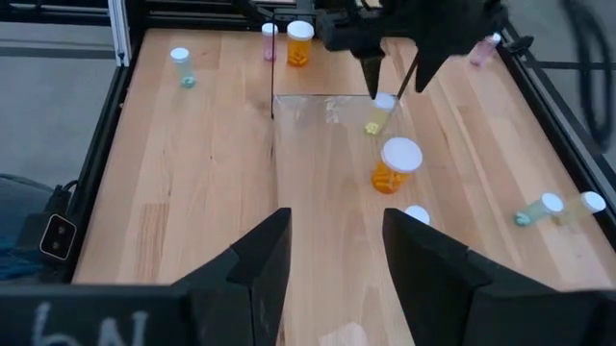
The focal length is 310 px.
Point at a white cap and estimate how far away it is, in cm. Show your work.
Position in the image: (400, 153)
Edges: (387, 142), (417, 167)
Size in pixels = √((417 - 387)² + (167 - 142)²) = 39 px
Real size ≈ 4.3 cm
Depth = focal length · real size / size in pixels = 310 · 4.3 / 39 = 34.2 cm
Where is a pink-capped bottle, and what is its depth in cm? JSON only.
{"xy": [482, 52], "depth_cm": 60.6}
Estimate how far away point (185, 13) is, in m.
0.608
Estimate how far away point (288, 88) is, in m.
0.546
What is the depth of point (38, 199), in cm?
38.7
